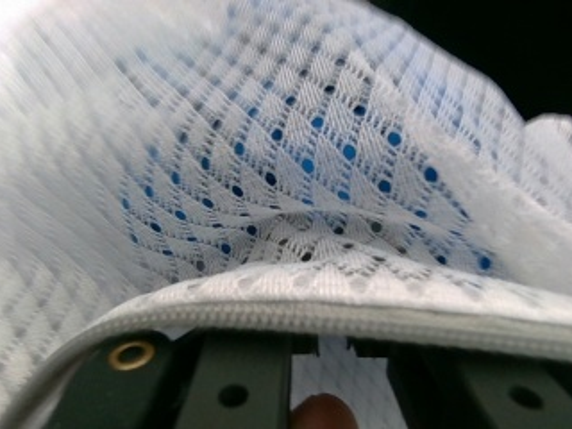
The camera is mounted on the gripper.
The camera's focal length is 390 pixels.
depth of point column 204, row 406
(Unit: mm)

48 mm

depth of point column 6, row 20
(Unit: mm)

190 mm

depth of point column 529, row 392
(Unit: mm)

51 mm

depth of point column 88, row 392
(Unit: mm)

52 mm

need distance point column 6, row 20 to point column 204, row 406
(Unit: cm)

22.6 cm

